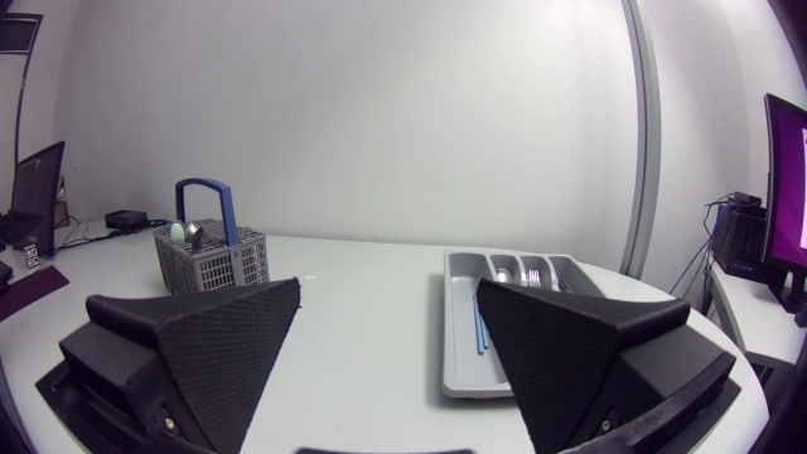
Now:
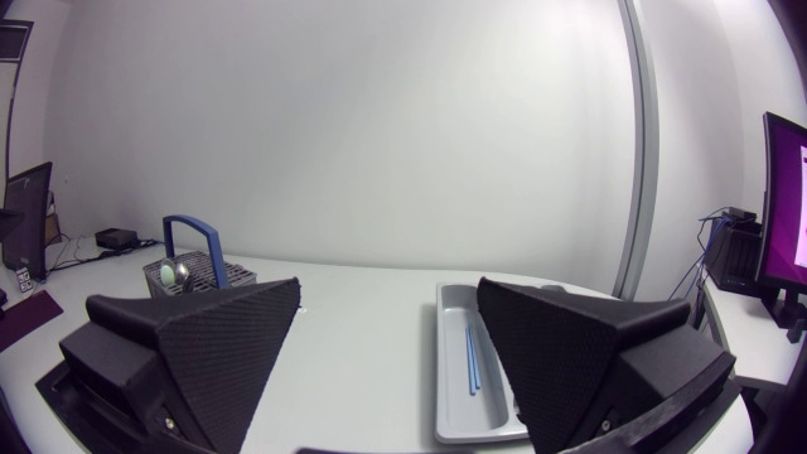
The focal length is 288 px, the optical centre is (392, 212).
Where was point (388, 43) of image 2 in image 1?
[397, 25]
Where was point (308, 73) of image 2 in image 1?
[319, 54]
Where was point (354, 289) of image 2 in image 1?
[362, 260]
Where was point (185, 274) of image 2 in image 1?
[196, 233]
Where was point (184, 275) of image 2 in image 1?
[194, 234]
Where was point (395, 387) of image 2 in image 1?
[401, 346]
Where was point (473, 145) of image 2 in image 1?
[479, 122]
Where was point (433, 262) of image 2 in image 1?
[440, 238]
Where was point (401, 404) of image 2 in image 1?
[407, 361]
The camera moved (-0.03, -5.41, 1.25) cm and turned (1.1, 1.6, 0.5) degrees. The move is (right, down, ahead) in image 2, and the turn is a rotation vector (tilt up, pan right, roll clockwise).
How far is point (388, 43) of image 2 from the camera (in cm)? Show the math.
Same point in image 1: (397, 25)
Lens distortion: too large to triangulate
Depth ≈ 69.4 cm
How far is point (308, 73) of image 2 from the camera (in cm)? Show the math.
Same point in image 1: (319, 54)
Lens distortion: too large to triangulate
Depth ≈ 72.5 cm
